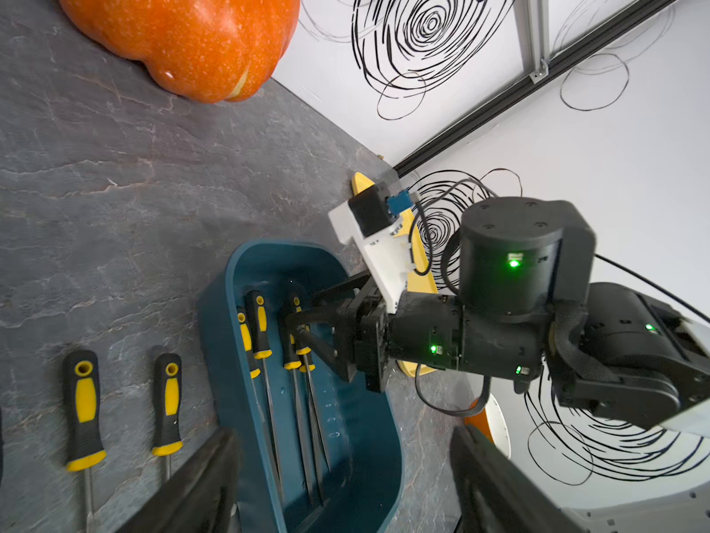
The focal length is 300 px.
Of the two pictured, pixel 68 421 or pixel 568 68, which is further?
pixel 568 68

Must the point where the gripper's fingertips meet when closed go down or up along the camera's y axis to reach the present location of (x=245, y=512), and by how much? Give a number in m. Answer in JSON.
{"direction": "down", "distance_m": 0.109}

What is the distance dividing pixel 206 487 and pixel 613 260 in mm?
823

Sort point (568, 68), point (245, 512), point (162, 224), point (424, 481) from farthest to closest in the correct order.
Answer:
1. point (568, 68)
2. point (424, 481)
3. point (162, 224)
4. point (245, 512)

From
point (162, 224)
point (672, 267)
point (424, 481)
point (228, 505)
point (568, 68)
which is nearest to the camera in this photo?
point (228, 505)

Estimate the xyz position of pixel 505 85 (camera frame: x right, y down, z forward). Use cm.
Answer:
(37.8, -42.9, 77.1)

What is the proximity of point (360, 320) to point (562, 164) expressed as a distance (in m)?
0.727

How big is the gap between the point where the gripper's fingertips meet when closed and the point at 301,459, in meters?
0.225

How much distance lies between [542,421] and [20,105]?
0.943 m

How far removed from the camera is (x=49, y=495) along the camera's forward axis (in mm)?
152

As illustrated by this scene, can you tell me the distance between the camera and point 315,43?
51.4 centimetres

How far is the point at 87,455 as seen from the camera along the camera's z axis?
160mm

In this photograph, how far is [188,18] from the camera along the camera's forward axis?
0.761 ft

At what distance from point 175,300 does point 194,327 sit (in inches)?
1.03

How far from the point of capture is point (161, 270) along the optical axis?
24.0 cm

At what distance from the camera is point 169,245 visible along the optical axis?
253mm

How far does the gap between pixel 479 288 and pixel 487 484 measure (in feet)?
0.438

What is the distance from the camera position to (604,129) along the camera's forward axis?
67.7 centimetres

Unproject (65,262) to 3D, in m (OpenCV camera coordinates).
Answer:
(-0.194, -0.003, 0.192)

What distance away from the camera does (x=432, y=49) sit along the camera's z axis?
1.997ft

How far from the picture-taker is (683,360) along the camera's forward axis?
179 mm

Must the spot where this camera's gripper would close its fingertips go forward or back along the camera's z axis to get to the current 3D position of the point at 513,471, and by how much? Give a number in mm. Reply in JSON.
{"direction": "back", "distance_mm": 23}

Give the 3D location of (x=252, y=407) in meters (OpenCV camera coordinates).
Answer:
(-0.068, 0.088, 0.194)

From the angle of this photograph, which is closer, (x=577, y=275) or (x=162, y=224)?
(x=577, y=275)

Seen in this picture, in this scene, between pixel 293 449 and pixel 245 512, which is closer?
pixel 245 512

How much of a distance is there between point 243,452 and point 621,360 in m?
0.249

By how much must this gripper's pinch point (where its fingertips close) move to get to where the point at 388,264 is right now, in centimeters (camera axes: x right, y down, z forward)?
(3.0, -5.3, 14.6)
